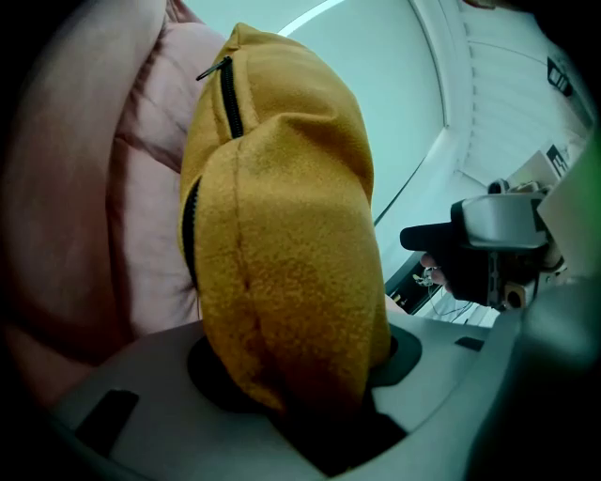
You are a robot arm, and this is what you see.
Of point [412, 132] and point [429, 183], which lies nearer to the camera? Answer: point [412, 132]
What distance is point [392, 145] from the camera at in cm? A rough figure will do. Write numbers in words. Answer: ninety-one centimetres
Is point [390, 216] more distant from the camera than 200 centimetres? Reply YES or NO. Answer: NO
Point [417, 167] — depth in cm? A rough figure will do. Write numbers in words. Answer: one hundred thirty-two centimetres
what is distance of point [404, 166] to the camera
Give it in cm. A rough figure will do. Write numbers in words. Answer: one hundred seventeen centimetres
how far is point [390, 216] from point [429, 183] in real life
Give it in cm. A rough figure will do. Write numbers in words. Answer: sixty-three centimetres
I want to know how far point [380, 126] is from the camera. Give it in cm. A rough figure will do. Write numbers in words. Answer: seventy-four centimetres
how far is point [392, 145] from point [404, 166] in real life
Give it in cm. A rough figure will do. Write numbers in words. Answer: forty-one centimetres
